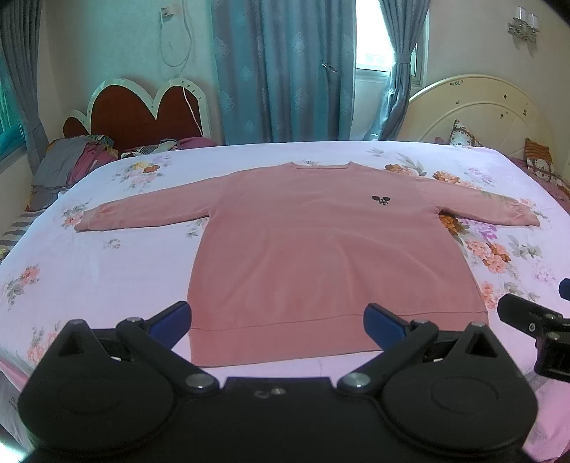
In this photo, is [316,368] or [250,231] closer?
[316,368]

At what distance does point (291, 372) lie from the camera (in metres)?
0.297

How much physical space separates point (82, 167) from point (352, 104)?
5.861ft

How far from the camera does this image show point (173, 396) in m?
0.052

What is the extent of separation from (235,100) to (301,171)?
111.0cm

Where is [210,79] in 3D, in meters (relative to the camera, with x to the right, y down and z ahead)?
(-0.449, -1.061, 1.492)

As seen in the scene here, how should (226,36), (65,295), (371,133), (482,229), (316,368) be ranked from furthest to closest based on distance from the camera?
(371,133), (226,36), (482,229), (65,295), (316,368)

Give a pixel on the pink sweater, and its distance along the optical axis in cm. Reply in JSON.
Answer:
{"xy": [331, 256], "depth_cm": 44.2}

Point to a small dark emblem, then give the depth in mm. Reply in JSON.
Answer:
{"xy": [381, 199], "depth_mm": 582}

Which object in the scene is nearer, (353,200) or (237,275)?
(237,275)

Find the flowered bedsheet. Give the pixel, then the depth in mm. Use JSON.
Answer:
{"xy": [89, 270], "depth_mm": 436}

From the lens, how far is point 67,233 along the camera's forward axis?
21.16 inches

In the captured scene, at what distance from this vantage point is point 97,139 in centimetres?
152.1

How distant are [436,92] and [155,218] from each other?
5.995 feet

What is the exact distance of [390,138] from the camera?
1.555 metres

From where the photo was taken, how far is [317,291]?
38.6 centimetres

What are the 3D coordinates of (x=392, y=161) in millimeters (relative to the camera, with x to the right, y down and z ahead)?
(357, -243, 750)

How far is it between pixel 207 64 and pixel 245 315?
1.706m

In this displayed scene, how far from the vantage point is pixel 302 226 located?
51.4 cm

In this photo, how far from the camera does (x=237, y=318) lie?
354 mm
